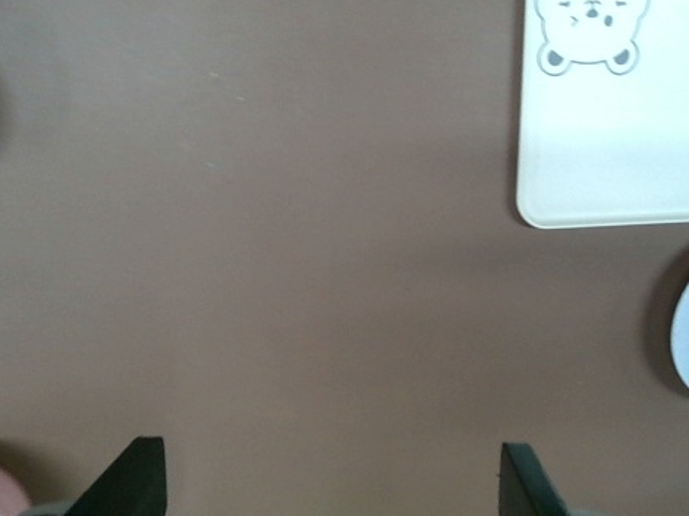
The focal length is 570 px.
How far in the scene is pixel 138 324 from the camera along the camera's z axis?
60.4 cm

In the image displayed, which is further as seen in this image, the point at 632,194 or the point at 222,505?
the point at 222,505

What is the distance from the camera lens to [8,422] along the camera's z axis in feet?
2.050

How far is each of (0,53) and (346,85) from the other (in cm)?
31.6

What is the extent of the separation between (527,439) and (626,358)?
152mm

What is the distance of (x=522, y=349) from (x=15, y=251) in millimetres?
546

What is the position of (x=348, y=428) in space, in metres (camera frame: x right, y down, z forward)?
(0.005, 0.196, 0.653)

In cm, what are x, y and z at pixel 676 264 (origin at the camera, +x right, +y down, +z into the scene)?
(37.6, 0.8, 62.4)

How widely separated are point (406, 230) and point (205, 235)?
20.6cm

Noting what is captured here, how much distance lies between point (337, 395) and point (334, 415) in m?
0.026

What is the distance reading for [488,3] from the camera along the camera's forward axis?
53.9 cm

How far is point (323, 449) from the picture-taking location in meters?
0.658

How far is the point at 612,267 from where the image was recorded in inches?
24.42

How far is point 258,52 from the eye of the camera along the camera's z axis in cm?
53.9

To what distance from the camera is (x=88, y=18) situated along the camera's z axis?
52.3 cm

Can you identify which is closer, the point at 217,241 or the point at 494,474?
the point at 217,241

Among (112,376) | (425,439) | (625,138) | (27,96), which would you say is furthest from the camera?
(425,439)

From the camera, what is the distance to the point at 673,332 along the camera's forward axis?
608 mm

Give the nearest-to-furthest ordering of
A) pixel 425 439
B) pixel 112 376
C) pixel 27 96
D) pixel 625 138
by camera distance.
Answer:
pixel 27 96, pixel 625 138, pixel 112 376, pixel 425 439

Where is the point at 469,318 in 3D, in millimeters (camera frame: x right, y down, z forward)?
(139, 68, 626)

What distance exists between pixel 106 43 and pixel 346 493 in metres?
0.547

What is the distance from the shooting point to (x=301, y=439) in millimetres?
652

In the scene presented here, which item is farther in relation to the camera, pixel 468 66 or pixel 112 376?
pixel 112 376
